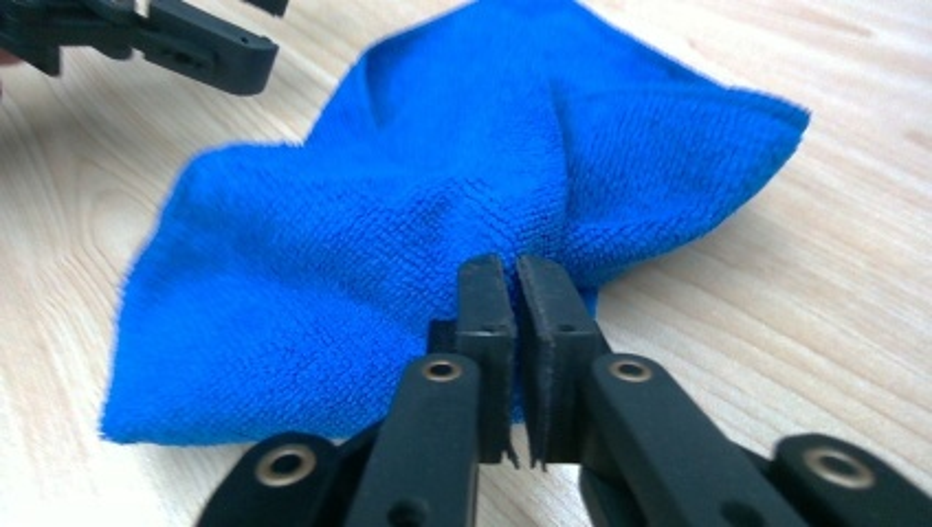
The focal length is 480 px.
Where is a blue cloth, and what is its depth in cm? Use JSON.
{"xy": [275, 323], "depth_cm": 13.7}
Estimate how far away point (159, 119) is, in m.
0.224
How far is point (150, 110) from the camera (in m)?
0.228
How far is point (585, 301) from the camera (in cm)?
14.5
